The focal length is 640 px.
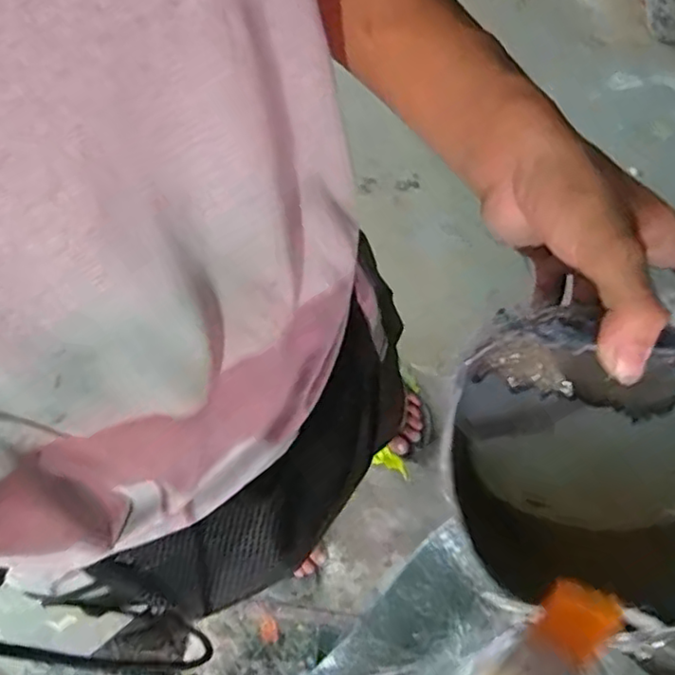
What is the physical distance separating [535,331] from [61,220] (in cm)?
19.7

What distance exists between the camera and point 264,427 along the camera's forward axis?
1.358ft

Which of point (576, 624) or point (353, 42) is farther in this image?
point (353, 42)

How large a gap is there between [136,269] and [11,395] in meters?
0.08

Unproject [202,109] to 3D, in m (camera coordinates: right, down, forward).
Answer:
(-0.050, -0.085, 0.237)

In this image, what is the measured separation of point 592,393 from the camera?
0.34m

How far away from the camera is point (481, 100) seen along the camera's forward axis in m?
0.30

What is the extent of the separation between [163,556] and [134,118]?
30.6 cm

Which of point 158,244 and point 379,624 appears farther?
point 379,624

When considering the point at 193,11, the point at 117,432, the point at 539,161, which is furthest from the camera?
the point at 117,432

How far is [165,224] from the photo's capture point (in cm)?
26.4

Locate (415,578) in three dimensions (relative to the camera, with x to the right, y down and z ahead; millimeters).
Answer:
(54, 163, 440)

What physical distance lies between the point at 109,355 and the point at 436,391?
108.2 centimetres

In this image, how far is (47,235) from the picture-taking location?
231 mm

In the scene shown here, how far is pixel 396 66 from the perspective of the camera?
0.32m

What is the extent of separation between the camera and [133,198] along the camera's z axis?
0.24 metres

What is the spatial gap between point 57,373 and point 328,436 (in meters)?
0.21

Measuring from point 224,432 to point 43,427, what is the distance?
0.345ft

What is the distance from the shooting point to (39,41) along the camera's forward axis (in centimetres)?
18.2

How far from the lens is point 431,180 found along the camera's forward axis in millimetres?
1471

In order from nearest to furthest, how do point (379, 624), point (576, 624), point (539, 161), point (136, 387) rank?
point (576, 624), point (539, 161), point (136, 387), point (379, 624)

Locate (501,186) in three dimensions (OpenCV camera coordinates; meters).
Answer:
(0.081, -0.075, 0.309)
